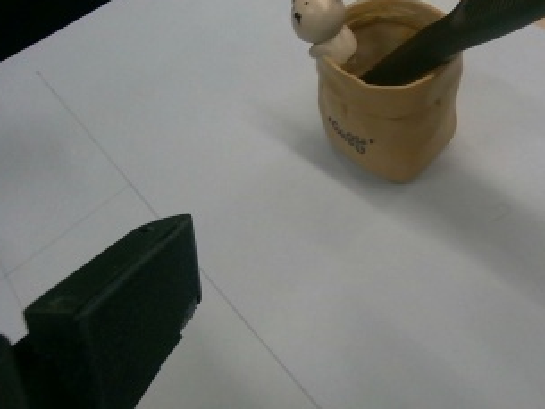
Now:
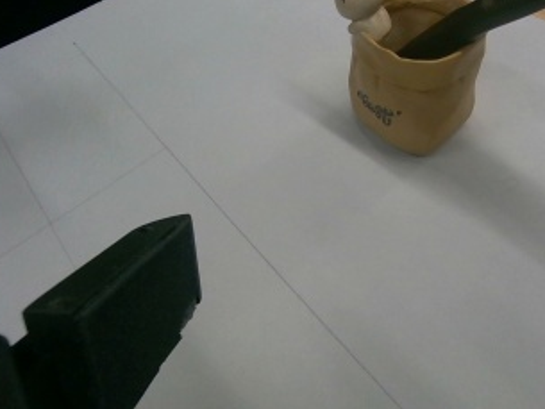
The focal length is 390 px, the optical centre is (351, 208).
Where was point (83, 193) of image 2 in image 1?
[42, 240]
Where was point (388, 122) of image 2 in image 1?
[362, 150]
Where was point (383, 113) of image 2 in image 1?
[355, 141]
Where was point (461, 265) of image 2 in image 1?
[448, 308]
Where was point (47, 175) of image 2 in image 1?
[5, 221]
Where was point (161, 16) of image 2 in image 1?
[128, 40]
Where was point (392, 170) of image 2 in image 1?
[370, 200]
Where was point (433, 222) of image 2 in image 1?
[416, 259]
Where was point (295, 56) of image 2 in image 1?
[267, 76]
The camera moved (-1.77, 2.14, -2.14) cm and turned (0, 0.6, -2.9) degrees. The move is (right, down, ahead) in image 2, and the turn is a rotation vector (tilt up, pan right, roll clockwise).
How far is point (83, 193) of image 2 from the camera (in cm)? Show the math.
Match in image 1: (42, 240)
Lens distortion: small
Without the rotation = (42, 240) rotated by (0, -0.6, 2.9) degrees = (34, 224)
Disparity in x = 34 - 83 = -49 px
Pixels from centre = 34 - 351 = -317 px
Depth = (focal length * move right - pixels from centre * move ahead) / disparity = (390 * (-1.77) - (-317) * (-2.14)) / (-49) = (-690.3 - 678.38) / (-49) = -1368.68 / (-49) = 27.9 cm
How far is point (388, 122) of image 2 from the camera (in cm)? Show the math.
Match in image 1: (362, 150)
Lens distortion: small
Without the rotation = (362, 150) rotated by (0, -0.6, 2.9) degrees = (361, 151)
Disparity in y = 151 - 122 = 29 px
Pixels from centre = 151 - 208 = -57 px
Depth = (focal length * move down - pixels from centre * move ahead) / disparity = (390 * 2.14 - (-57) * (-2.14)) / 29 = (834.6 - 121.98) / 29 = 712.62 / 29 = 24.6 cm
